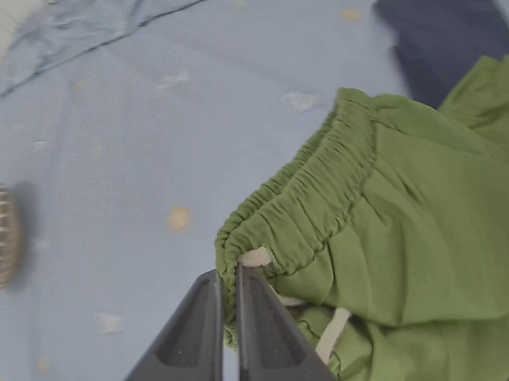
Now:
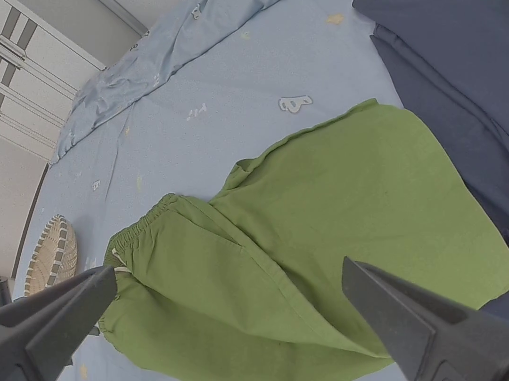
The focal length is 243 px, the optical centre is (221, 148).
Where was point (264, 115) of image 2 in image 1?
[262, 105]
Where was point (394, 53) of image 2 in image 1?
[411, 75]
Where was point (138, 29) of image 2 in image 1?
out of view
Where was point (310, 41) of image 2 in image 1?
[321, 31]
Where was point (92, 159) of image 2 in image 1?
[33, 112]
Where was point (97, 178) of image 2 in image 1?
[41, 137]
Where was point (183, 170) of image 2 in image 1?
[156, 149]
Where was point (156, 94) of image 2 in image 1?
[120, 46]
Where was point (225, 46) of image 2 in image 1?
[214, 7]
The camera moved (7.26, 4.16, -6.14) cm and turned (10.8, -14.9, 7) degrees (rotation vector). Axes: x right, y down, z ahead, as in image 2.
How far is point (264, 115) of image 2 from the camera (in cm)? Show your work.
Match in image 1: (262, 105)
Lens distortion: small
Corrected for the turn = (262, 105) rotated by (-10.8, 14.9, -7) degrees = (327, 141)
Disparity in x = 327 - 264 = 63 px
Pixels from centre = 327 - 221 = 106 px
Depth = (focal length × move right - pixels from centre × move ahead) / disparity = (243 × 7.26 - 106 × (-6.14)) / 63 = (1764.18 - (-650.84)) / 63 = 2415.02 / 63 = 38.3 cm
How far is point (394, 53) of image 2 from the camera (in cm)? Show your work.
Match in image 1: (411, 75)
Lens distortion: too large to triangulate
Depth ≈ 27.5 cm
